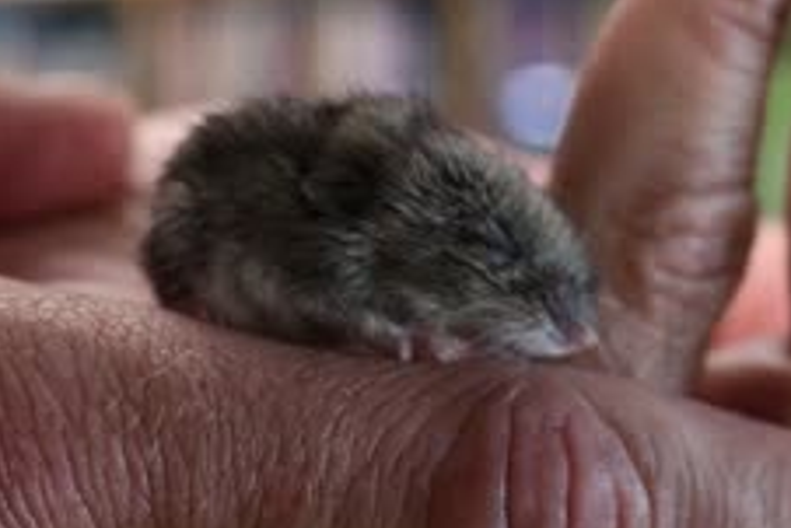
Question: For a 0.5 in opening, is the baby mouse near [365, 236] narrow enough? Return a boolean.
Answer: False

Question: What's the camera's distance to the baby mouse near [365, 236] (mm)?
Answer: Its depth is about 264 mm.

